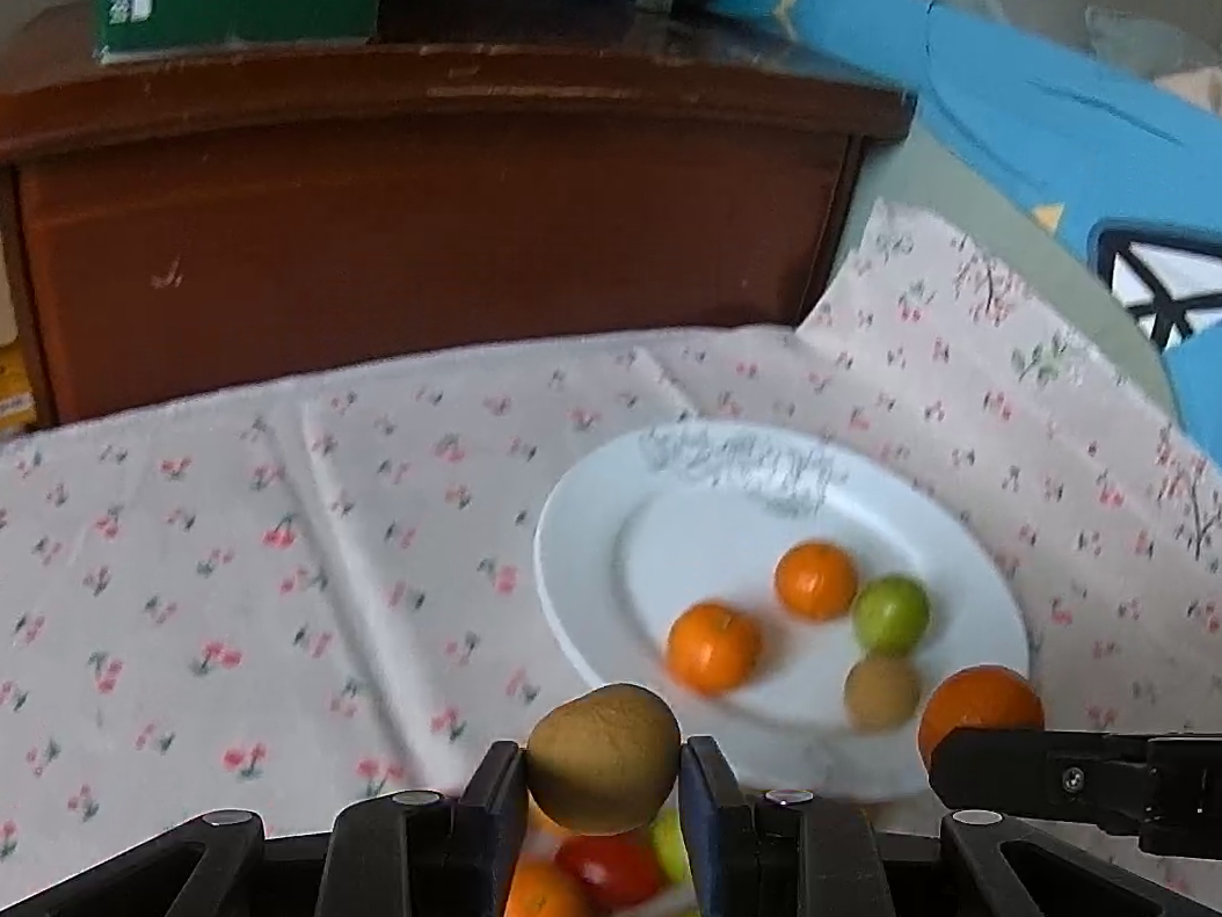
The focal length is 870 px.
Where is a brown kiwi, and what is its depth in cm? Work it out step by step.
Pixel: (604, 755)
Endpoints: (594, 690), (615, 834)
Apparent size = √((615 - 594)² + (834 - 690)²) = 146 px
Actual size ≈ 2.6 cm
Distance from the camera = focal length × actual size / apparent size = 870 × 2.6 / 146 = 15.5 cm
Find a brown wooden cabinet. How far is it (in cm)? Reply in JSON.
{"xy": [424, 239], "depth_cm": 38.2}
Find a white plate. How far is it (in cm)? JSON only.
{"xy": [703, 494], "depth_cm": 38.2}
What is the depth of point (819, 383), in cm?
48.7
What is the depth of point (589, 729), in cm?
14.7
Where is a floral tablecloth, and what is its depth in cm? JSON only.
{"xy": [146, 587], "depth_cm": 29.5}
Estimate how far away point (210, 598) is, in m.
0.30
